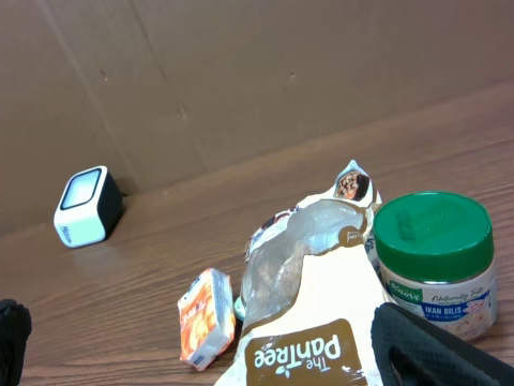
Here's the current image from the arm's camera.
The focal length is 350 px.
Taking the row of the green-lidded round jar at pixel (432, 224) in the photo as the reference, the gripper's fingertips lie below it.
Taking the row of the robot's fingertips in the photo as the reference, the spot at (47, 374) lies below it.
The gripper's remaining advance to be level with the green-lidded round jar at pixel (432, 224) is 0.12 metres.
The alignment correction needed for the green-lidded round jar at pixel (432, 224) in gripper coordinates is 0.14 metres right and 0.04 metres down.
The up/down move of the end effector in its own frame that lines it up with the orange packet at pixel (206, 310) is 0.14 metres down.
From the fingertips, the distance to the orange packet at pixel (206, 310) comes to 0.21 metres.
